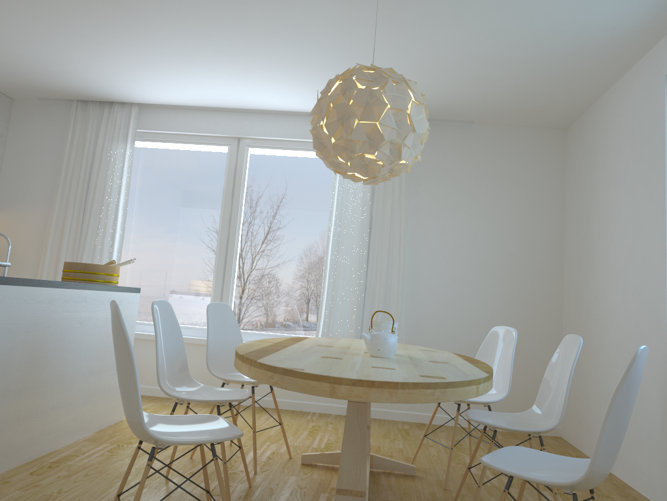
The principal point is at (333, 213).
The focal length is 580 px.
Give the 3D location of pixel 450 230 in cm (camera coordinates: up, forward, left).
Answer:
(-15, 524, -106)

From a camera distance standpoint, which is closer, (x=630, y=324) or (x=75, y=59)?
(x=630, y=324)

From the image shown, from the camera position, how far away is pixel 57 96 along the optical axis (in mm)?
5577

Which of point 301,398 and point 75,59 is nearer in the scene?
point 75,59

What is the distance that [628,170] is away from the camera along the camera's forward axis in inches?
153

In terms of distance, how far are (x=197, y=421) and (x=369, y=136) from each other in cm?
148

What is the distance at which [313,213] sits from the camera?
5.45m

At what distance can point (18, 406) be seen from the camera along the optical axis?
292 centimetres

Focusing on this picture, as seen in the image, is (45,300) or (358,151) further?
(45,300)

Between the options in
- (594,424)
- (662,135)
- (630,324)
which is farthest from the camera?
(594,424)

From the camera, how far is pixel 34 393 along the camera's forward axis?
305 cm

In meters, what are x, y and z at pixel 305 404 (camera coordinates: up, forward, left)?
(-1.68, 5.08, 0.25)

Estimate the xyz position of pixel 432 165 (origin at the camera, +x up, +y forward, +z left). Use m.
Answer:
(0.45, 5.34, -0.92)

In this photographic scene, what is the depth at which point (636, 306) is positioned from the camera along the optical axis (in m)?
3.63

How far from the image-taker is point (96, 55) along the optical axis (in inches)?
177

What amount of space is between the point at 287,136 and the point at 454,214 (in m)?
1.73

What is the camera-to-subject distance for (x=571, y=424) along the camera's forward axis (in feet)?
15.2

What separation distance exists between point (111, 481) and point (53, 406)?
67 centimetres

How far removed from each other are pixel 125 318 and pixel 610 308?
11.2 ft

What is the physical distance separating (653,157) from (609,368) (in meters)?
1.48

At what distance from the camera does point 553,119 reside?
5.06 m

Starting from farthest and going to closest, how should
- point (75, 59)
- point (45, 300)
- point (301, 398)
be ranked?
point (301, 398) → point (75, 59) → point (45, 300)

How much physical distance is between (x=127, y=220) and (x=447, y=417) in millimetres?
3475
